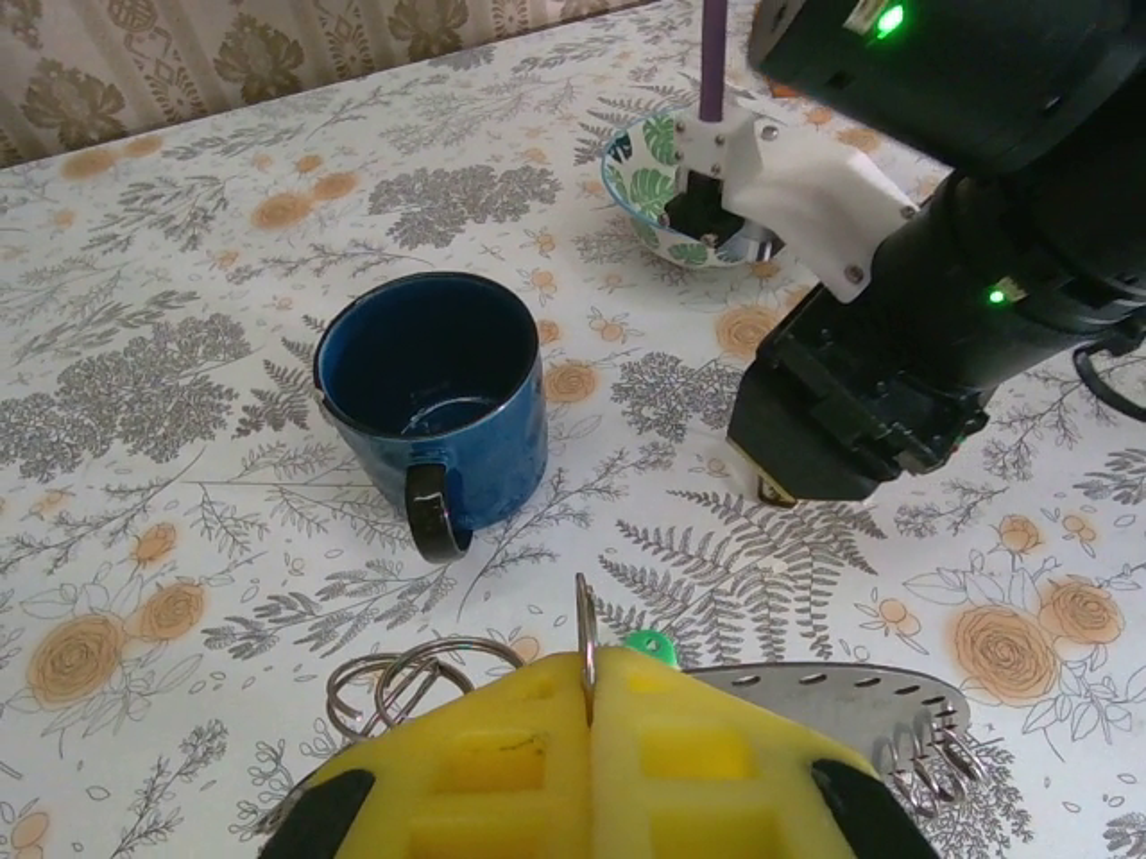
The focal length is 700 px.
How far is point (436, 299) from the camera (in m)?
0.306
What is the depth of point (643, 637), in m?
0.288
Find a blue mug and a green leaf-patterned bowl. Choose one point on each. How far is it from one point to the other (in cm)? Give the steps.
Blue mug: at (427, 367), depth ≈ 32.9 cm
Green leaf-patterned bowl: at (638, 165), depth ≈ 42.2 cm
Difference in the image plane ≈ 16.9 cm
Depth difference = 42.2 - 32.9 = 9.3 cm
Total distance = √(difference in the image plane² + depth difference²) = √(16.9² + 9.3²) = 19.3 cm
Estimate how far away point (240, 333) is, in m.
0.409
